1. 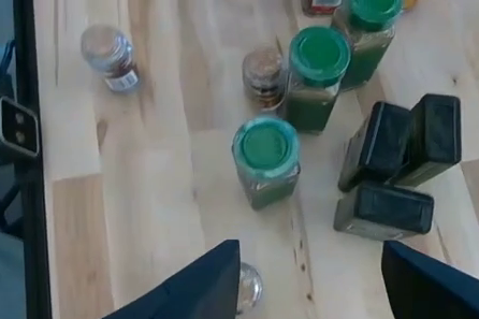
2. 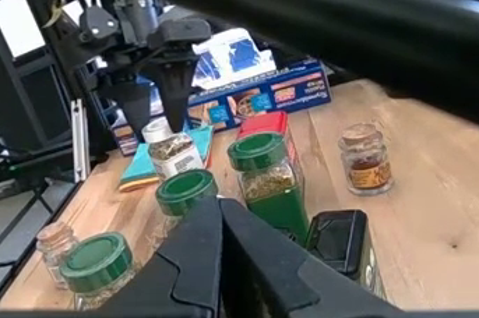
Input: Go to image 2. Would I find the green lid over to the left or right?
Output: left
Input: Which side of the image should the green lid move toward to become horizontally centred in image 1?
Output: left
